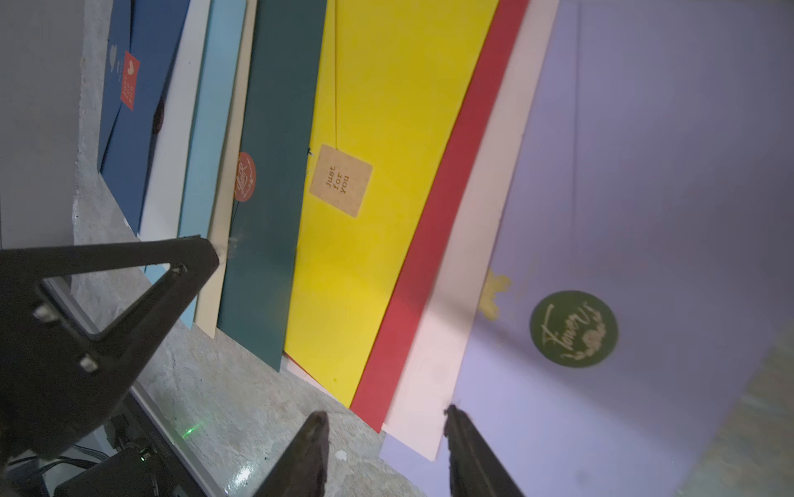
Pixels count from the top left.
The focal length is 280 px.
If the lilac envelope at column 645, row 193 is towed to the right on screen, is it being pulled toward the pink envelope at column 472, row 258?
no
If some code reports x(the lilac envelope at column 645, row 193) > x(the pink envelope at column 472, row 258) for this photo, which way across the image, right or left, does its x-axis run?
right
